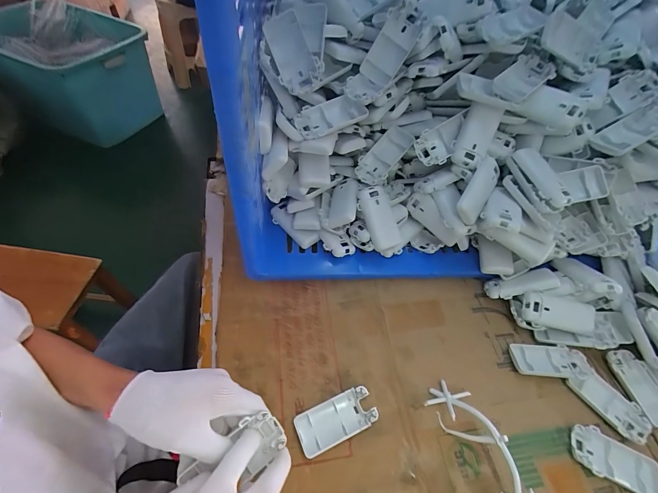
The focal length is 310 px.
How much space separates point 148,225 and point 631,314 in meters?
2.11

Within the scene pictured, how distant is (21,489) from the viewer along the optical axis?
0.23 metres

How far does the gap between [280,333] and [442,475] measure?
253 mm

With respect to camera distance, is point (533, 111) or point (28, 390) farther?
point (533, 111)

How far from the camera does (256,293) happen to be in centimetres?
47.4

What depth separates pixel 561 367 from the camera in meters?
0.42

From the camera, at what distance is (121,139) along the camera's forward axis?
5.063ft

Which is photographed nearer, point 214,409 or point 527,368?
point 214,409

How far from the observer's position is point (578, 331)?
437 millimetres

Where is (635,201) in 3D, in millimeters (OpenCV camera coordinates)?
(422, -62, 430)

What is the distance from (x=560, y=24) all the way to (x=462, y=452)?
535mm

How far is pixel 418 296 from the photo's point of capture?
18.91 inches

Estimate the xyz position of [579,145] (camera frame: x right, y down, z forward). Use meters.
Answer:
(0.343, -0.138, 0.428)

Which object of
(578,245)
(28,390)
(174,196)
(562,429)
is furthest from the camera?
(174,196)

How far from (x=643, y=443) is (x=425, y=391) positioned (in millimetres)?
259

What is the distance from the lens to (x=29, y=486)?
0.24 m

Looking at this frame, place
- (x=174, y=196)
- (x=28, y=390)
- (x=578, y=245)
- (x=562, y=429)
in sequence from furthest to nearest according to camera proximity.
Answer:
(x=174, y=196), (x=578, y=245), (x=562, y=429), (x=28, y=390)

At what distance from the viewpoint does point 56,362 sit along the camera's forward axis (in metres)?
0.29

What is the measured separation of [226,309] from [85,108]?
4.782ft

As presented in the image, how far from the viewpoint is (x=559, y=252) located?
44.2 centimetres

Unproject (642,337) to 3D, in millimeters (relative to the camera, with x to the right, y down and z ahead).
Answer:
(431, 125, 430)

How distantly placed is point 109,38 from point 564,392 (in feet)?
6.83

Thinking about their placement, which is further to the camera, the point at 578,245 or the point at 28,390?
the point at 578,245
